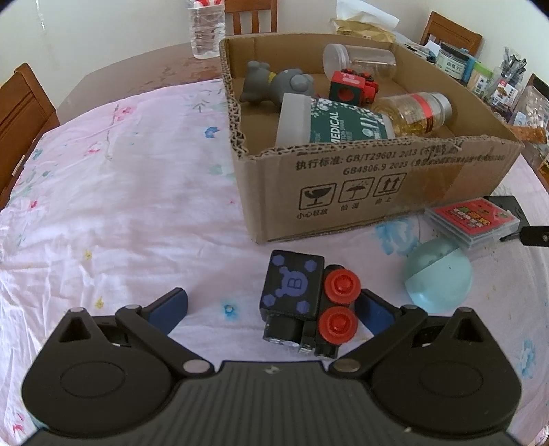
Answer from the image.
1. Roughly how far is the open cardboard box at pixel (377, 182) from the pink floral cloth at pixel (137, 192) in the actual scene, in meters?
They're about 0.179 meters apart.
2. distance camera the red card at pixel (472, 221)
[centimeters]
Close to 15.0 centimeters.
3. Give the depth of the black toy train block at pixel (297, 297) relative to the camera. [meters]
Around 0.123 meters.
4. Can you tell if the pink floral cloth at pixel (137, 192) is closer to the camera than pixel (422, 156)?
Nope.
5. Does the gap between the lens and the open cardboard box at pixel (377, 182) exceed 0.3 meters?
Nope.
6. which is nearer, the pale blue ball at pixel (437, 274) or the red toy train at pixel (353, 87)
The closer one is the pale blue ball.
